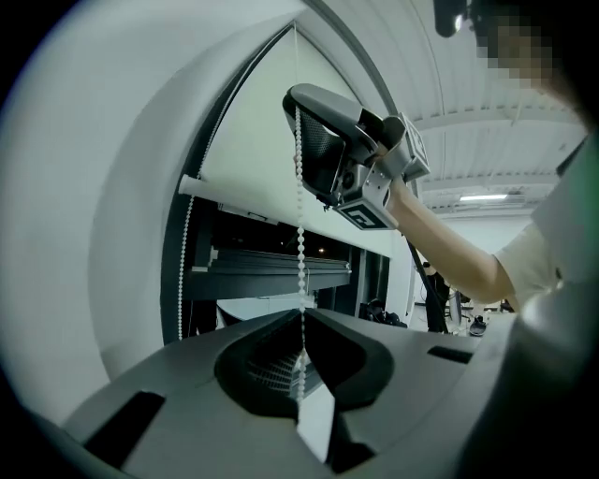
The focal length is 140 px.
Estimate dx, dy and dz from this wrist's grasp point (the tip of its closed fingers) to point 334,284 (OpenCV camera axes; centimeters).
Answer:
(14.5, 14.1, 47.2)

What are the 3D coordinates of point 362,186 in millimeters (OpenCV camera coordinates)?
(62, -52, 126)

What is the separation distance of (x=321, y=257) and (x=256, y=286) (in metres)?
0.289

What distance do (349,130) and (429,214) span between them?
0.508 feet

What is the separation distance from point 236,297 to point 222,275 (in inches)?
2.58

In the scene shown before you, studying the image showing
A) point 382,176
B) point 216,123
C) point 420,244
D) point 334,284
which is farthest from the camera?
point 334,284

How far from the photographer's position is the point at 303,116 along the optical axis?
12.9 cm

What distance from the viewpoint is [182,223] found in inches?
8.29

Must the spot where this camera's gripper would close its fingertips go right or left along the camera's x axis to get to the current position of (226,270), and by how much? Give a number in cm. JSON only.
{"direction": "left", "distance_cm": 17.2}

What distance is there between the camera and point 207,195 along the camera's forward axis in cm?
16.9

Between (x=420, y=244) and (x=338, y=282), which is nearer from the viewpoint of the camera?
(x=420, y=244)

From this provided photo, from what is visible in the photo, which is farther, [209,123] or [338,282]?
[338,282]

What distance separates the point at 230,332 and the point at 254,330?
1.3 cm

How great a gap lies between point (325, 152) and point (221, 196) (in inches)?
6.01

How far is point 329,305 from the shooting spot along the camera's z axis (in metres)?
0.692

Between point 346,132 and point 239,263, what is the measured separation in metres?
0.319

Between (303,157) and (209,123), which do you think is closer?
(303,157)

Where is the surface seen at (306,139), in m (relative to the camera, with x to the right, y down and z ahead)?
(0.009, -0.123, 0.151)

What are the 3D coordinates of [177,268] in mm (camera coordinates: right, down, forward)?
(-223, 52, 208)

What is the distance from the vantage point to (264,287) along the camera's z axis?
1.172 feet

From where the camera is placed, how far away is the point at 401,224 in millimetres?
168

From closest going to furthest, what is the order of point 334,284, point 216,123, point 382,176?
point 382,176 → point 216,123 → point 334,284

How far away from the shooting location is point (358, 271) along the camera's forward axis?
63.3 cm

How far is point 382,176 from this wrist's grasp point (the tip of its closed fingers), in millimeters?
146

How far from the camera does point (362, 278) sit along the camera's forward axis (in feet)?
2.107

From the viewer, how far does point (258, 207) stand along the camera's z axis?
220 millimetres

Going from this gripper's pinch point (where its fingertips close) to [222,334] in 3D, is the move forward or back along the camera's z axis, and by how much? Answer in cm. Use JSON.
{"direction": "back", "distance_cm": 4.8}
